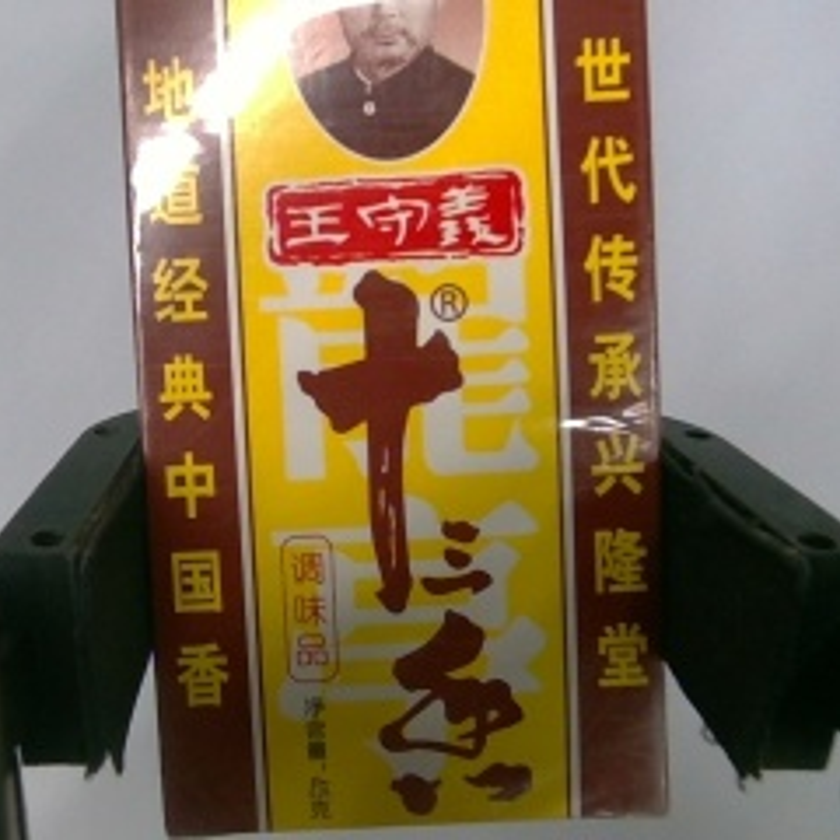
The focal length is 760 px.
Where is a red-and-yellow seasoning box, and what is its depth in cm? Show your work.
Pixel: (390, 148)
Endpoints: (143, 418), (657, 396)
Span in the image = sqrt((657 - 143)^2 + (418 - 396)^2) = 514 px
Real span ≈ 5.2 cm
Depth = focal length * real span / span in the image = 760 * 5.2 / 514 = 7.7 cm
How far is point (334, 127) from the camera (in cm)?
7.6
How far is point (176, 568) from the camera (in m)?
0.078
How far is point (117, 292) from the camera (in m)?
0.153
